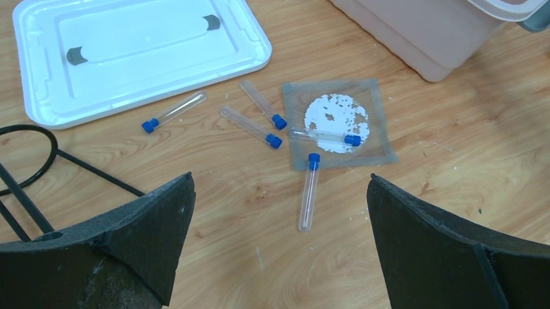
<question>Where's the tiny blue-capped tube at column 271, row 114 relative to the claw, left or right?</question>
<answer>left</answer>
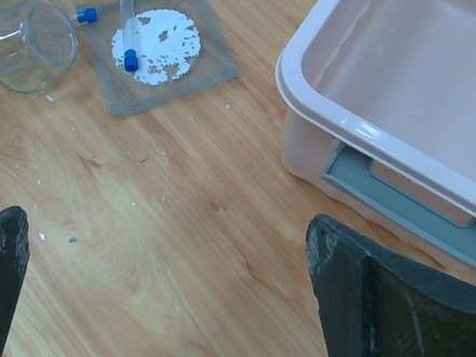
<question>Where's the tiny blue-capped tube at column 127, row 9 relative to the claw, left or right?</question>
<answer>left</answer>
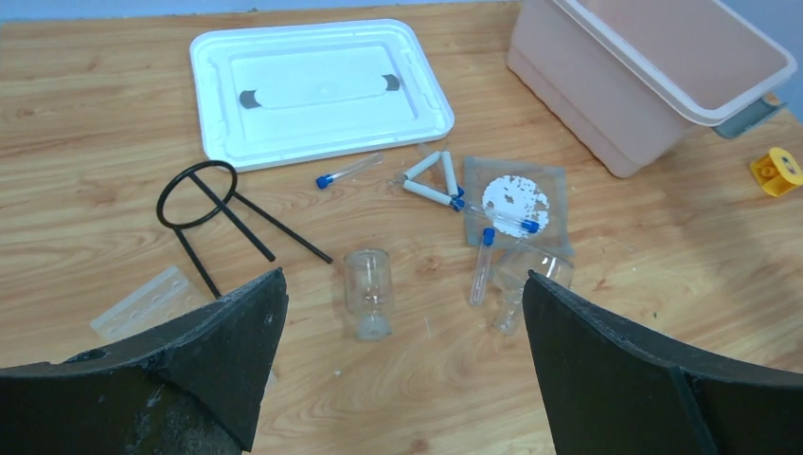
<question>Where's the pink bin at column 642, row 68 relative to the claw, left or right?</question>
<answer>right</answer>
